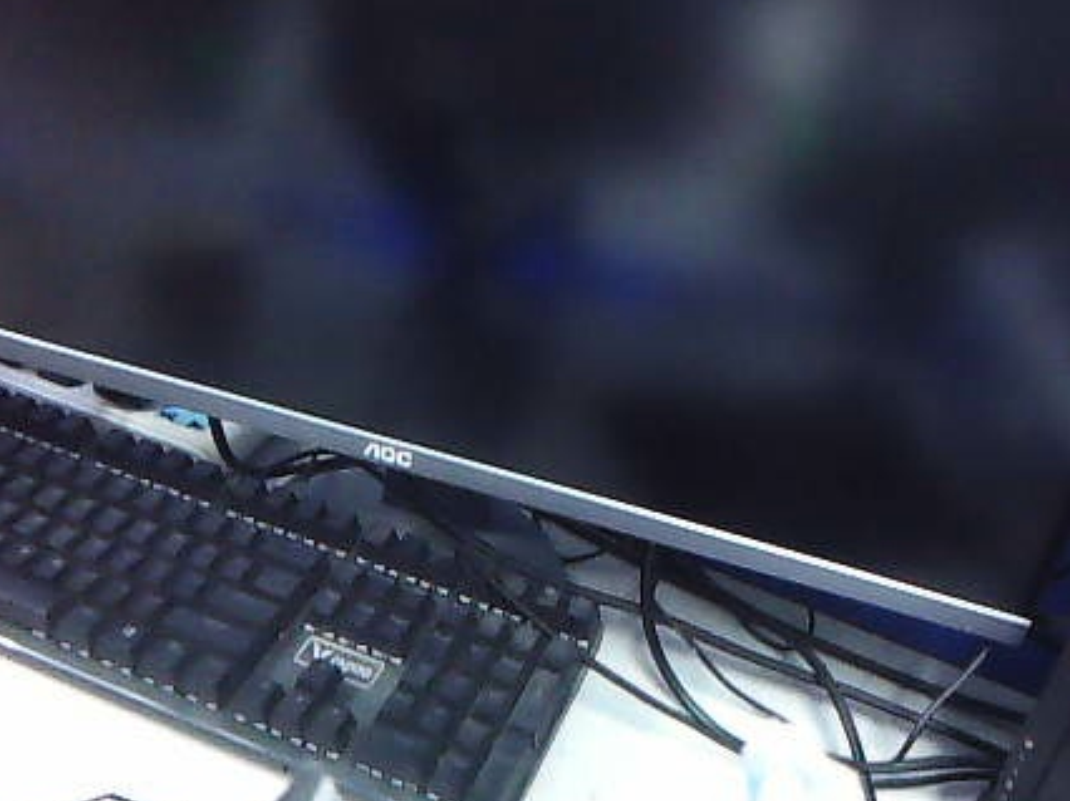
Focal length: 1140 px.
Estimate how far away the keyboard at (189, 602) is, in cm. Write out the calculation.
True span ≈ 13.6 cm
Edges: (145, 708), (243, 477)
Span in the image = √((243 - 145)² + (708 - 477)²) = 251 px
Depth = focal length × true span / span in the image = 1140 × 13.6 / 251 = 61.8 cm
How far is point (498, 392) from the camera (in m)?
0.524
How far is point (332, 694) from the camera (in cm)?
55.0
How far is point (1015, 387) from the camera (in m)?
0.472
